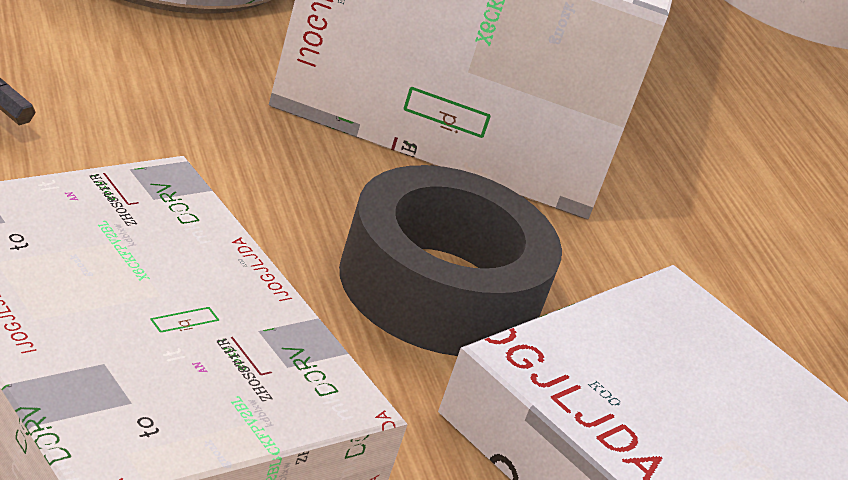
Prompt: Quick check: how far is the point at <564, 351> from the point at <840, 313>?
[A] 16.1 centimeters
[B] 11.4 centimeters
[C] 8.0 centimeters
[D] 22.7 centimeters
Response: [B] 11.4 centimeters

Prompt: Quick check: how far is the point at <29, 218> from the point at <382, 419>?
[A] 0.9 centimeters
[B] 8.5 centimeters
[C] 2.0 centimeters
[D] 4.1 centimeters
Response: [B] 8.5 centimeters

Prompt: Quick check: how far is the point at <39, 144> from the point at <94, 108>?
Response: 2.4 centimeters

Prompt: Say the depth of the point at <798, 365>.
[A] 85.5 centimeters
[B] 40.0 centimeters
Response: [B] 40.0 centimeters

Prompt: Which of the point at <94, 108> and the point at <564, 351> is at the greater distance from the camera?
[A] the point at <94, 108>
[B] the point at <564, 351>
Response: [A] the point at <94, 108>

